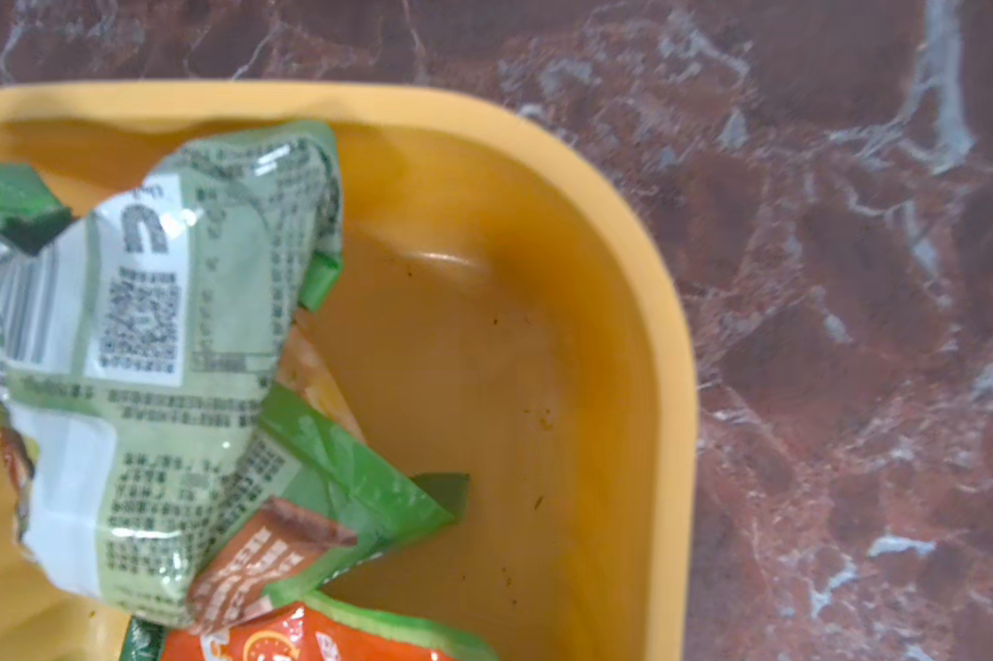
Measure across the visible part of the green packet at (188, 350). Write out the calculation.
Actual span ≈ 7.8 cm
Endpoints: (135, 188), (273, 607)
Apparent span = √((273 - 135)² + (607 - 188)²) = 441 px
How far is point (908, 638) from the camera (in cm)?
15.3
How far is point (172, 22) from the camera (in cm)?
16.7
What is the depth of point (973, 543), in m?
0.149
